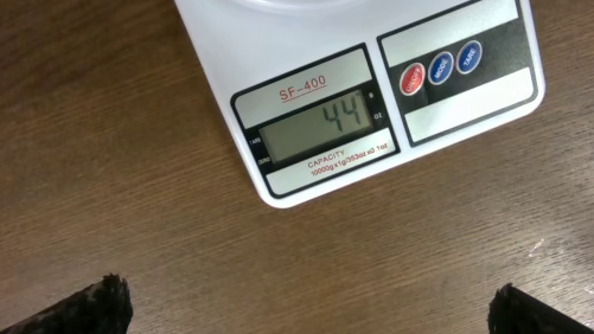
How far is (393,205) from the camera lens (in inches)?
8.27

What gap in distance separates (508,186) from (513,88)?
5.6cm

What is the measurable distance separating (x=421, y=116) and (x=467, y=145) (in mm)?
39

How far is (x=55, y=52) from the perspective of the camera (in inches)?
8.02

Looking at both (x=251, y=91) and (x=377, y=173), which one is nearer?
(x=251, y=91)

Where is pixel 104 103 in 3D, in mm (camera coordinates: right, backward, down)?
(-100, -207, -33)

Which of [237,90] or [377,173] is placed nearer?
[237,90]

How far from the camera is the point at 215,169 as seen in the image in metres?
0.210

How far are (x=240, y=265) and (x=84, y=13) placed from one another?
155mm

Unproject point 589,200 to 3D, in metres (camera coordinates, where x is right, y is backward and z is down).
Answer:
(0.165, -0.207, 0.019)

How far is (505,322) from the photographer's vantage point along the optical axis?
90 millimetres

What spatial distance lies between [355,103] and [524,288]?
0.148 metres

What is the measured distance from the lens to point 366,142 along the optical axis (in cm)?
18.9

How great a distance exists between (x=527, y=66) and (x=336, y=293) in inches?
6.09

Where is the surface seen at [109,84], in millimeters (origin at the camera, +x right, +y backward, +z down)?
(-97, -205, -43)

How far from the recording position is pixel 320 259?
0.216 meters

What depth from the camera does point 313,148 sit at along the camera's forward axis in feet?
0.621

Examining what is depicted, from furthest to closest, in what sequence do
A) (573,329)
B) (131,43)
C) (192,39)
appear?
(131,43)
(192,39)
(573,329)

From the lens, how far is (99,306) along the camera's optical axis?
89mm

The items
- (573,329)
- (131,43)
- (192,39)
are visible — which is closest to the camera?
(573,329)

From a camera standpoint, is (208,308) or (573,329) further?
(208,308)

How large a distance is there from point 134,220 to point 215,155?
5.8 centimetres

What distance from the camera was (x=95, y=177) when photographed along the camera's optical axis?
212mm
